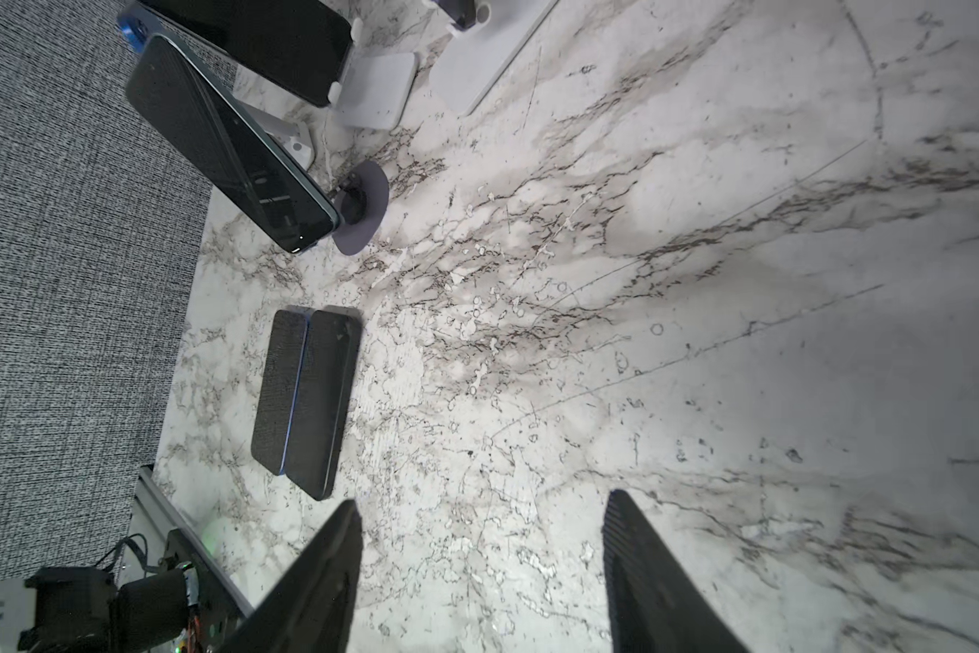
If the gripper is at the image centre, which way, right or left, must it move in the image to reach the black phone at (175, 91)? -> left
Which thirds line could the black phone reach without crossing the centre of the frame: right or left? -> left
